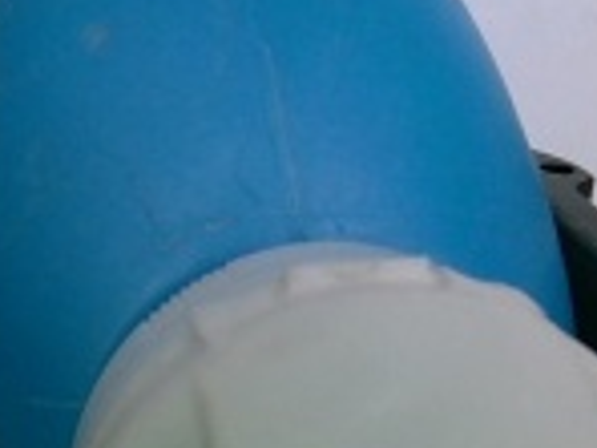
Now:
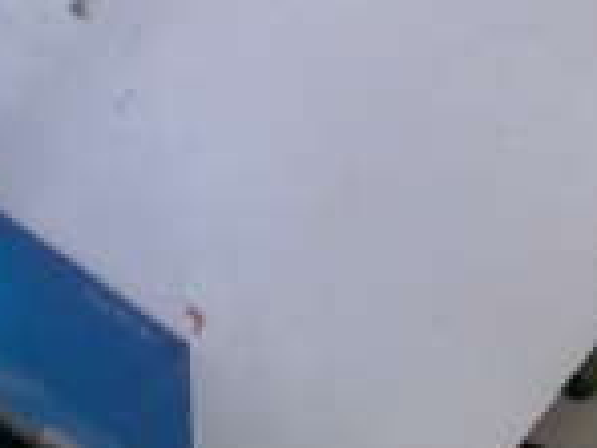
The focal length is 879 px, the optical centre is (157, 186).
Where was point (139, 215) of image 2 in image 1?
hidden
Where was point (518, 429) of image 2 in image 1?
hidden
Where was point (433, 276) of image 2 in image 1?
[533, 136]
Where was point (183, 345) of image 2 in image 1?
hidden
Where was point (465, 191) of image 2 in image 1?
[567, 66]
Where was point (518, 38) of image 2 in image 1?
out of view
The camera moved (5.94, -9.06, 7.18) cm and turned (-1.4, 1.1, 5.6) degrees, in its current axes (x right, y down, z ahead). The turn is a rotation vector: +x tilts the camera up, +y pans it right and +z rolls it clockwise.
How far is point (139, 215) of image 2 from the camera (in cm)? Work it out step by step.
Match in image 1: hidden, so can't triangulate
Depth by eye ≈ 36.3 cm
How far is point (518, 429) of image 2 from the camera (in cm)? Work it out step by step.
Match in image 1: hidden, so can't triangulate
Depth by eye ≈ 37.4 cm
